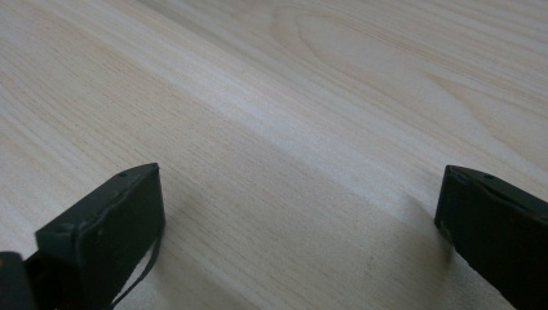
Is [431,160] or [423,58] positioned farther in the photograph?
[423,58]

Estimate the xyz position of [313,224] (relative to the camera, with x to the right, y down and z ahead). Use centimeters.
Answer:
(1.4, 2.4, 9.7)

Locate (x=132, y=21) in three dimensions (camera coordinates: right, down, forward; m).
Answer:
(-0.073, -0.069, 0.144)

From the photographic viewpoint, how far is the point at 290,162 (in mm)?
108

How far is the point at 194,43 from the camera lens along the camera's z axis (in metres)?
0.137

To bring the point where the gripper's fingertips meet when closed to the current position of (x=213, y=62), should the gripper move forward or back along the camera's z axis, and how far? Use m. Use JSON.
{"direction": "forward", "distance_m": 0.018}

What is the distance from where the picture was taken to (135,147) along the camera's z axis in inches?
4.35

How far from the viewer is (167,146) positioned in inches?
4.36

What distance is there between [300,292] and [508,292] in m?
0.052

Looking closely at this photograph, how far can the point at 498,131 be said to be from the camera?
11.4 centimetres

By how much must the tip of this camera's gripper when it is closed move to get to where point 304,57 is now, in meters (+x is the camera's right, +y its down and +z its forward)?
(0.006, -0.052, 0.020)

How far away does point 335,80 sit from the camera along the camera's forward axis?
0.126 meters

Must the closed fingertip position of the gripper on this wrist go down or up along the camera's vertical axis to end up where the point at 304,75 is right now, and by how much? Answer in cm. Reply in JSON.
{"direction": "up", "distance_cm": 4.2}

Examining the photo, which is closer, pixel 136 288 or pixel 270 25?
pixel 136 288

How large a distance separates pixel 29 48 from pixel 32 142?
0.057 m

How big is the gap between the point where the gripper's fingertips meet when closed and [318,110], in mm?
28

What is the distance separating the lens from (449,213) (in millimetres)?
80

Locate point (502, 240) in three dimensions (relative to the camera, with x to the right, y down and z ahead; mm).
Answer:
(52, 20, 64)

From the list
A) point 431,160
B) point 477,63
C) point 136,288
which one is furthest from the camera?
point 477,63

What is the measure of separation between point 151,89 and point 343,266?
106 mm

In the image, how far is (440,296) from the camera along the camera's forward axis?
0.285 feet

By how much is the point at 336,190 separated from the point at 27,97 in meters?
0.137

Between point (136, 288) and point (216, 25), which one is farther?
point (216, 25)

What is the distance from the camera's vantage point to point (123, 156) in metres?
0.109

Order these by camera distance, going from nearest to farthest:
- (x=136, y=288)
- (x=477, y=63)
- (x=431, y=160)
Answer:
(x=136, y=288) < (x=431, y=160) < (x=477, y=63)

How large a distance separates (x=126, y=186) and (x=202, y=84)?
70 mm
